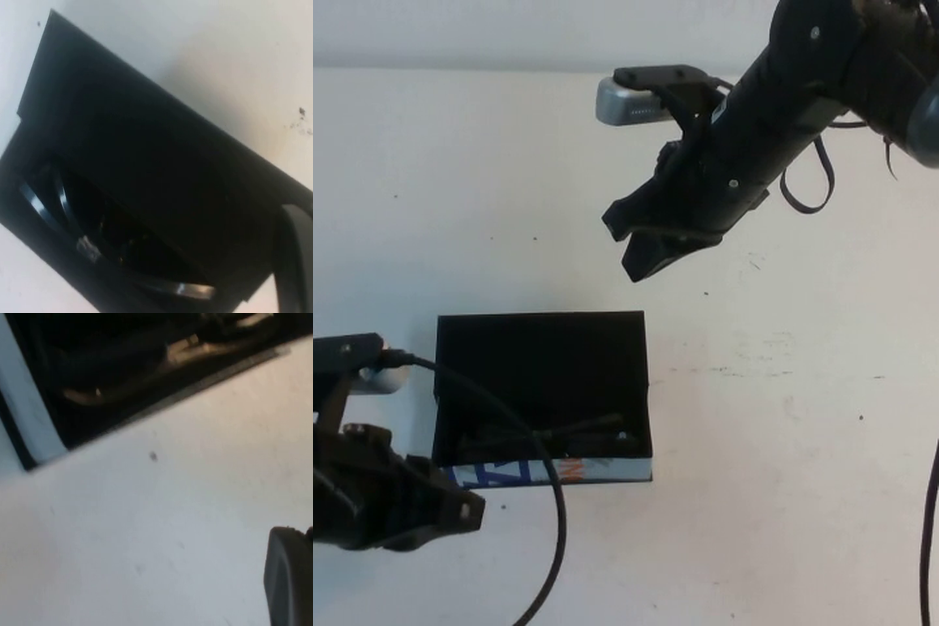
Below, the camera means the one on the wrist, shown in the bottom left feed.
The depth at the case wall near (17, 397) is 135 mm.
The point at (196, 533) has a depth from the camera of 190 mm.
From the camera's viewpoint, the farther of the point at (190, 577) and the point at (291, 475) is the point at (291, 475).
Between the case wall near (17, 397) and the point at (196, 533), the distance is 102 mm.
